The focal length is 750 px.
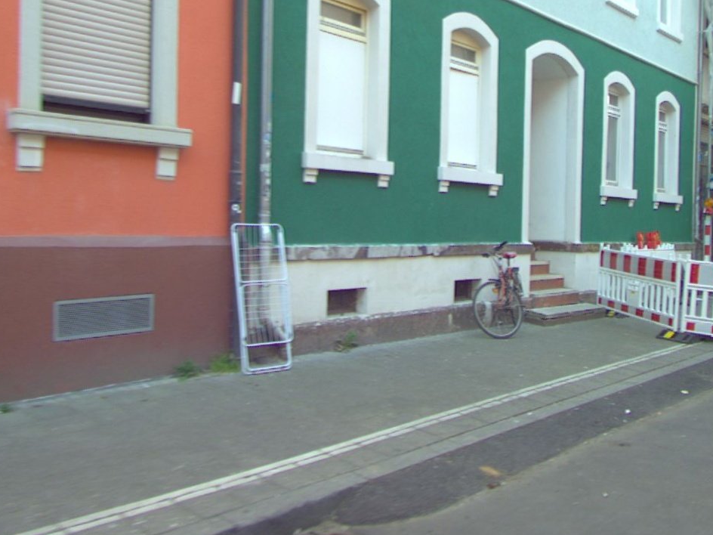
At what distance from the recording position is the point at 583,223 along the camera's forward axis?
12.2 metres

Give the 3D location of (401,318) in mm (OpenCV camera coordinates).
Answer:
(502, 553, 8630)

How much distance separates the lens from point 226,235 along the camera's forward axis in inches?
263

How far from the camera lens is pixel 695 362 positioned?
28.1 feet

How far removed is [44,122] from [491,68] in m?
6.45

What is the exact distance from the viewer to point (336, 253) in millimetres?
7750

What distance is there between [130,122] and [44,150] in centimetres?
69

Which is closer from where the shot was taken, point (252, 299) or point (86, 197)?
point (86, 197)

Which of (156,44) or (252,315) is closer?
(156,44)

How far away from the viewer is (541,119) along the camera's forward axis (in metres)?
12.4

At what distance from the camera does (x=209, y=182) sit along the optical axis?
6.61 meters

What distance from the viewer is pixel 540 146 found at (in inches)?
490

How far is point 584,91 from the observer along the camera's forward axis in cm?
1205

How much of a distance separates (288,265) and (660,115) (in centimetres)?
994

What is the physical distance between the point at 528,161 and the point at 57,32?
706 cm

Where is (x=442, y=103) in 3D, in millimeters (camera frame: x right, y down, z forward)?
(1047, -1928, 9166)

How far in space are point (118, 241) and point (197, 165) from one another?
1.06 meters

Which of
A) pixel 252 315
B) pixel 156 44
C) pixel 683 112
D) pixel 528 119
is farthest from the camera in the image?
pixel 683 112

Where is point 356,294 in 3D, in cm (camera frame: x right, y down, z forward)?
(-1, 28, 832)

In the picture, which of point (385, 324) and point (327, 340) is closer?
point (327, 340)

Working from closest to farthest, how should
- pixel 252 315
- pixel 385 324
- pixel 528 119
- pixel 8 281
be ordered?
pixel 8 281 < pixel 252 315 < pixel 385 324 < pixel 528 119

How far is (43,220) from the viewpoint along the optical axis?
5.47m

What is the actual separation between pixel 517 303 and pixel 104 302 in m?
5.78
